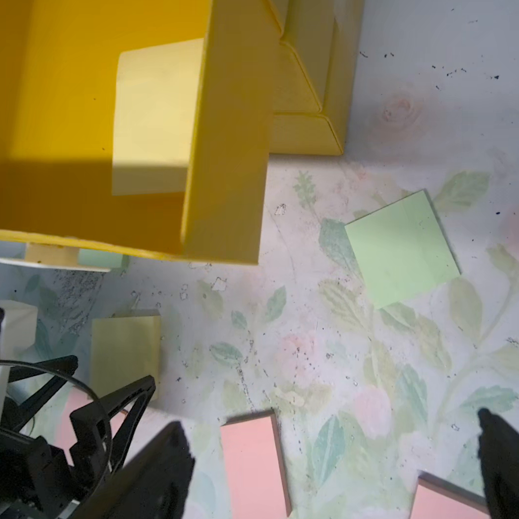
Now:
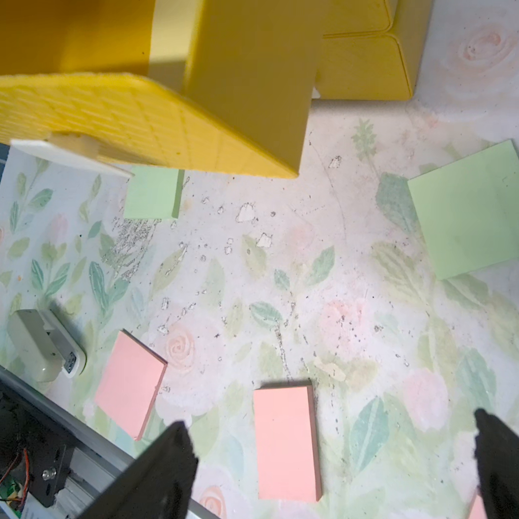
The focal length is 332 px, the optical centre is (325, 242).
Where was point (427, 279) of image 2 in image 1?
[367, 309]
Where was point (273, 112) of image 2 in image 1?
[237, 225]
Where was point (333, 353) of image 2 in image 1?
[292, 382]
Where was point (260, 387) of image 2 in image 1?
[226, 422]
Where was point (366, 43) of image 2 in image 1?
[302, 120]
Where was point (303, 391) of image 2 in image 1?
[267, 420]
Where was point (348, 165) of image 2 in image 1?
[292, 212]
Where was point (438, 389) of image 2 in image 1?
[382, 401]
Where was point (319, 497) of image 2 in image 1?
[289, 513]
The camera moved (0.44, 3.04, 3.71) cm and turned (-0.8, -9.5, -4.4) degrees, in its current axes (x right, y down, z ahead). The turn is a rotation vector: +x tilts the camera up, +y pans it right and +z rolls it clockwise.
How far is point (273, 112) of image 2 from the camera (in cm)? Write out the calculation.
Same point in image 1: (237, 225)
Lens distortion: small, but non-square pixels can throw off triangulation
Estimated depth ≈ 11.3 cm
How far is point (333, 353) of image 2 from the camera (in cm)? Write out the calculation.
Same point in image 1: (292, 382)
Lens distortion: small, but non-square pixels can throw off triangulation
Estimated depth ≈ 26.8 cm
